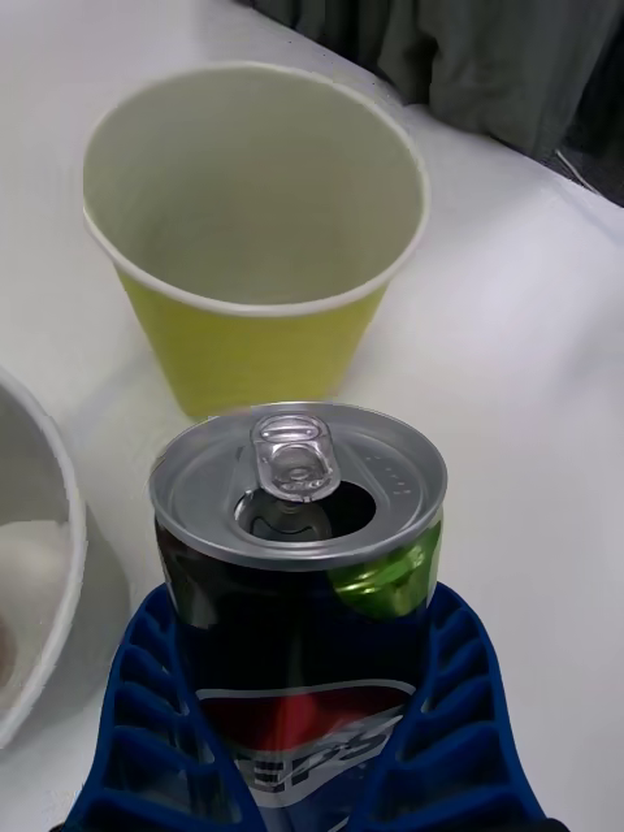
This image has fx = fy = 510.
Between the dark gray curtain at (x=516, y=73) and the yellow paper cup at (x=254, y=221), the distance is 17.2 in.
